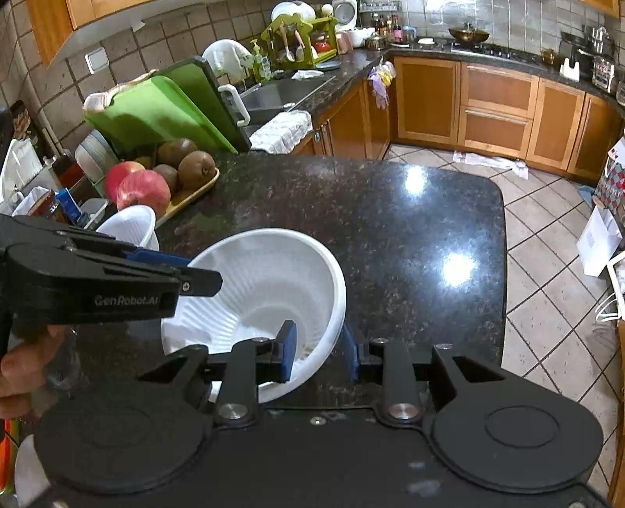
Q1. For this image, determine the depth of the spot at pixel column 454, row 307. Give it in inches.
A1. approx. 8.7 inches

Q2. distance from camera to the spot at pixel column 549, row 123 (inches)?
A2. approx. 59.9 inches

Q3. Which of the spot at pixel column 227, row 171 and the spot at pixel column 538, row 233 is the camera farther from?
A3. the spot at pixel column 538, row 233

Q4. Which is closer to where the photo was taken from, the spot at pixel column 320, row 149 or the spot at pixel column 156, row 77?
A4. the spot at pixel column 156, row 77

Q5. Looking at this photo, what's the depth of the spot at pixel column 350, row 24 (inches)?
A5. approx. 72.5 inches

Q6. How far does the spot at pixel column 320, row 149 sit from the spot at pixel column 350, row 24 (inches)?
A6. approx. 67.1 inches

